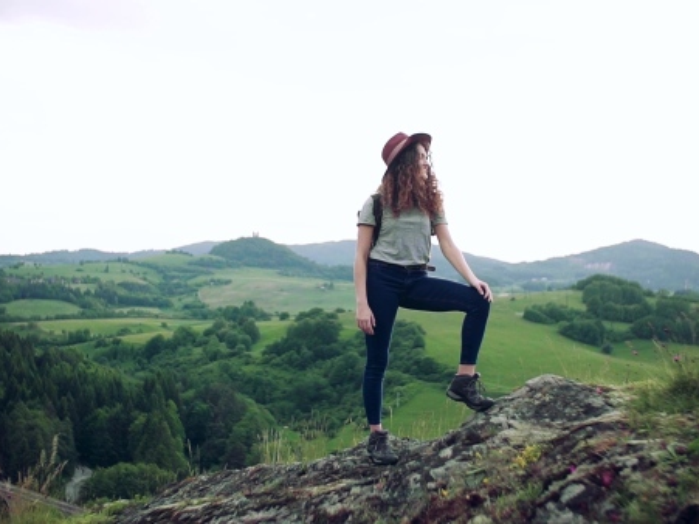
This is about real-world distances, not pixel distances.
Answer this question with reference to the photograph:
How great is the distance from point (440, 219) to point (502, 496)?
8.55 ft

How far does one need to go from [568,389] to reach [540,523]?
223 cm

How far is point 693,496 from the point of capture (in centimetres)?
357

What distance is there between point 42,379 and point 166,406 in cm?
1605

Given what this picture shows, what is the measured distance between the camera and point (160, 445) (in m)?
63.9

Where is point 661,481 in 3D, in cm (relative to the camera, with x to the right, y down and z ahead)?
(182, 128, 376)

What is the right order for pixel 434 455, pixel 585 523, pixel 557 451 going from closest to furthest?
pixel 585 523 < pixel 557 451 < pixel 434 455

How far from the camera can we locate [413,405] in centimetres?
6446

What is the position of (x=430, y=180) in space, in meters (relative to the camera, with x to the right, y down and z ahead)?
(0.75, -0.76, 6.03)

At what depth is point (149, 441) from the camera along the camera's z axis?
65878 millimetres

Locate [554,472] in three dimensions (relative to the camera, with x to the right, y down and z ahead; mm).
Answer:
(1368, 1403, 4320)

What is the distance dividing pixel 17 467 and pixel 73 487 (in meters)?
9.30

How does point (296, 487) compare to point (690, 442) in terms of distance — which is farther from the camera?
point (296, 487)

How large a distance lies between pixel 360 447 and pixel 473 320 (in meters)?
2.06

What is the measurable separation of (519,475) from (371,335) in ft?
6.02

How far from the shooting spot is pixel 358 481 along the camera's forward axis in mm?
5671

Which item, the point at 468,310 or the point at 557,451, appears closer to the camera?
the point at 557,451

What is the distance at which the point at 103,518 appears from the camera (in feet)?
23.7

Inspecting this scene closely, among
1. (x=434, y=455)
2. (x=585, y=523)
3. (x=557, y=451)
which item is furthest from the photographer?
(x=434, y=455)

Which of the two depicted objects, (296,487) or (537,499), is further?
(296,487)

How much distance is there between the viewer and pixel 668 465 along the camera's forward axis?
3870 millimetres

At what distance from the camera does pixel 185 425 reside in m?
77.9

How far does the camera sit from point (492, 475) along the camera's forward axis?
4.70 metres
